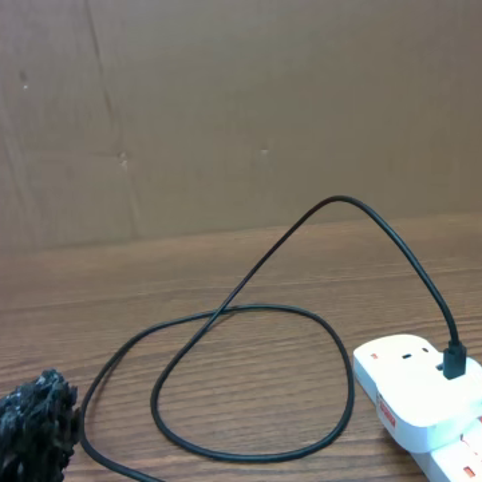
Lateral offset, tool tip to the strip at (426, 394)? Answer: For the strip at (426, 394): 79 millimetres right.
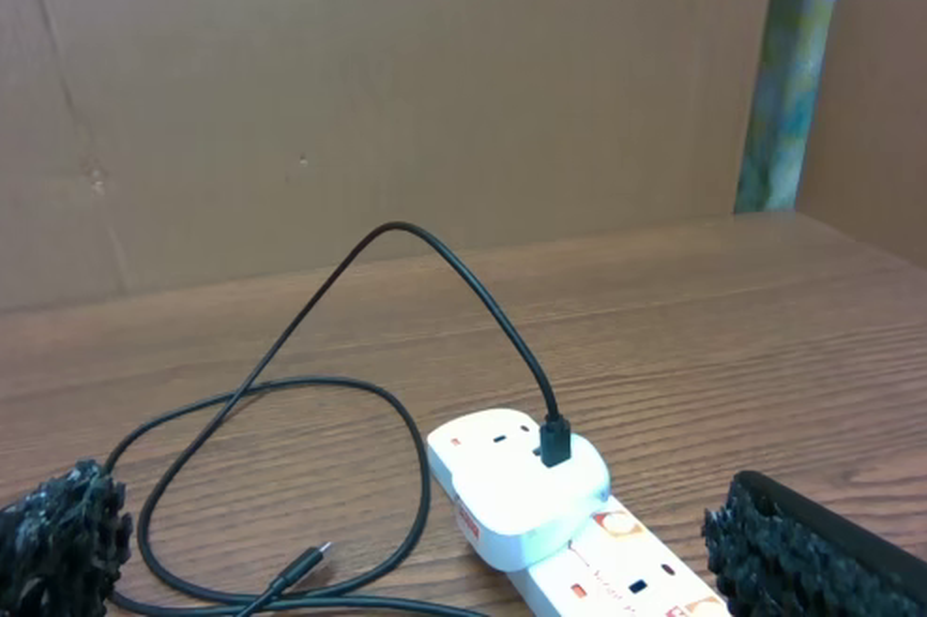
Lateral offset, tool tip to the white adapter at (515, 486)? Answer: For the white adapter at (515, 486): 37 millimetres right.
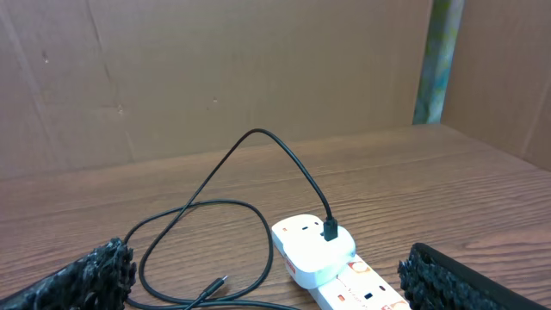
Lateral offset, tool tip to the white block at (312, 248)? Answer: For the white block at (312, 248): 37 millimetres right.
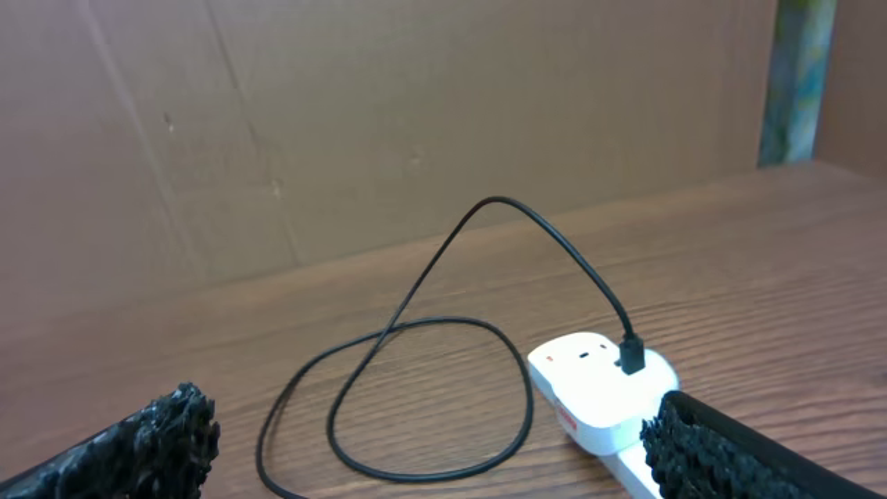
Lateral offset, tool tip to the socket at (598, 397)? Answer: For the socket at (598, 397): 90 millimetres right.
